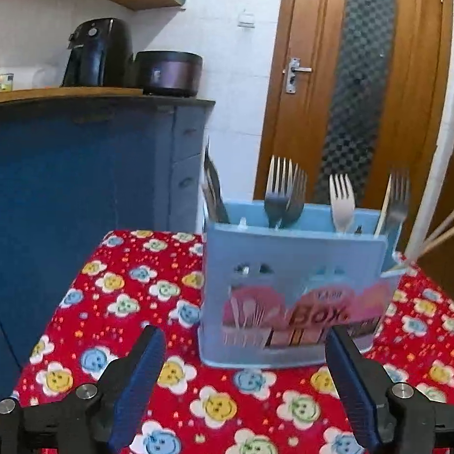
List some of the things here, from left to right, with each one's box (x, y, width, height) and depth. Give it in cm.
- black air fryer: [62, 18, 70, 69], 73.9 cm
- blue plastic cutlery box: [199, 201, 206, 167], 23.7 cm
- metal fork: [264, 156, 29, 72], 26.1 cm
- metal fork: [280, 166, 27, 62], 26.0 cm
- metal fork: [329, 175, 26, 58], 28.0 cm
- metal fork: [384, 169, 26, 63], 27.5 cm

